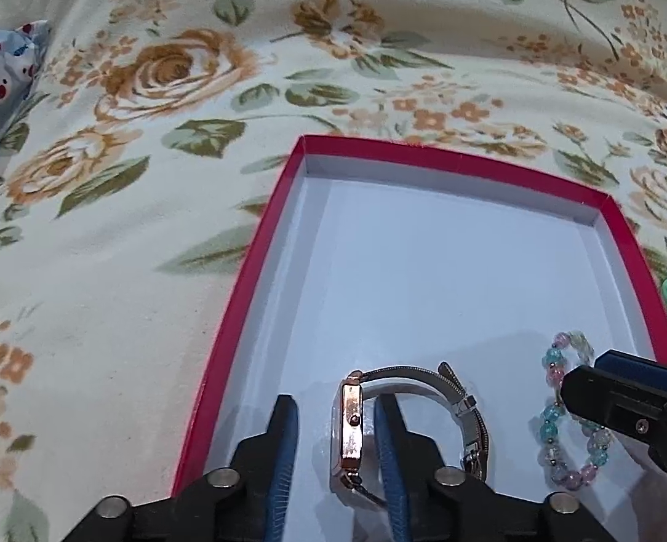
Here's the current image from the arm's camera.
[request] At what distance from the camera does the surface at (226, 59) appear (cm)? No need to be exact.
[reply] About 36 centimetres
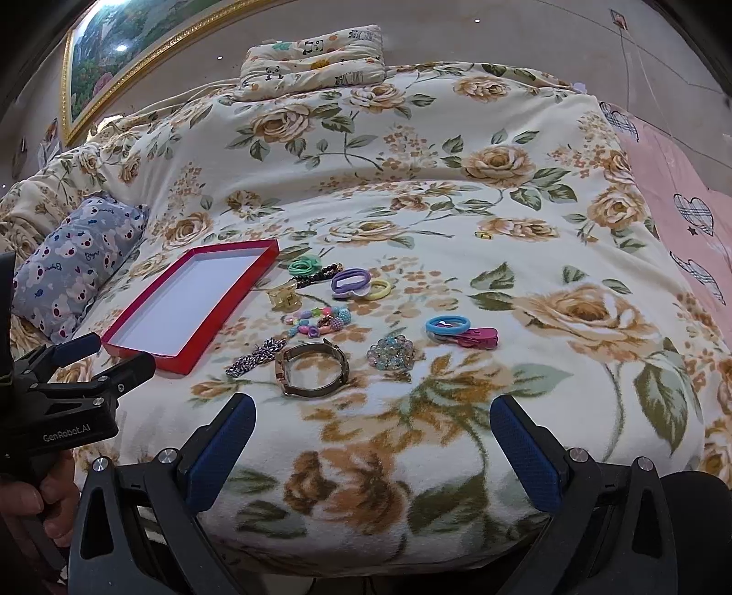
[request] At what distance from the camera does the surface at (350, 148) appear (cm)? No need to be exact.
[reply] About 63 centimetres
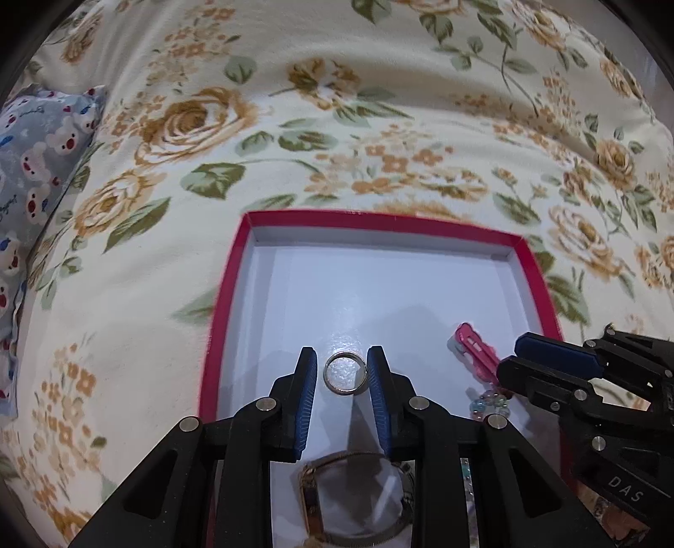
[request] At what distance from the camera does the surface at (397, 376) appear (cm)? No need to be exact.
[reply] About 10 centimetres
